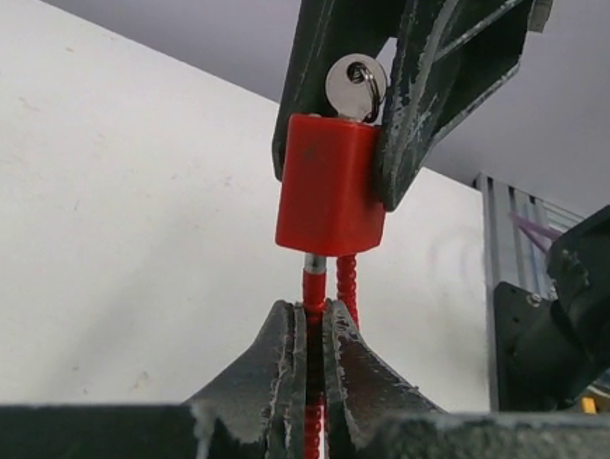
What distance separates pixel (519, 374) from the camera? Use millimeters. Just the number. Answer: 429
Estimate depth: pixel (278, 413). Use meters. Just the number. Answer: 0.073
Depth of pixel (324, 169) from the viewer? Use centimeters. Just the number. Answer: 12.1
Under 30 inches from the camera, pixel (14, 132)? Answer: yes
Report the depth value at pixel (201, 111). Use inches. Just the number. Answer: 22.7
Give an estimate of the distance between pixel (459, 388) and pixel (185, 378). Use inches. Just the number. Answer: 8.0
